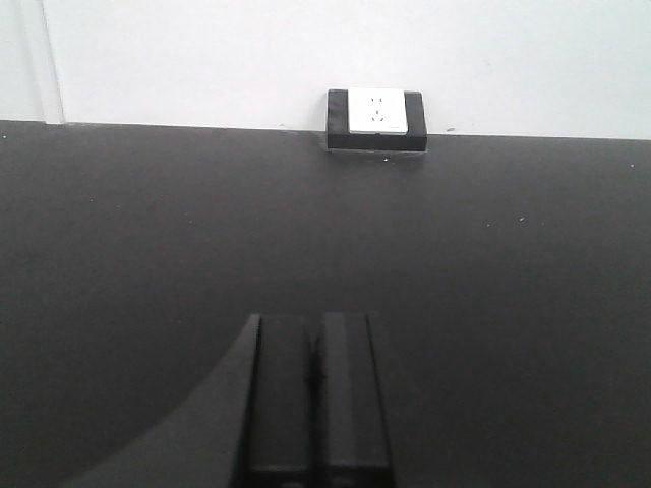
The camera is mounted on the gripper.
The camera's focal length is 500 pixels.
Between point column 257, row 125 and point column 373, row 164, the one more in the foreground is point column 373, row 164.
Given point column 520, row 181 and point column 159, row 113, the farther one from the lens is point column 159, row 113.
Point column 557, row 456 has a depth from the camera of 0.276 m.
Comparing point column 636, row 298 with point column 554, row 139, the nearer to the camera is point column 636, row 298.
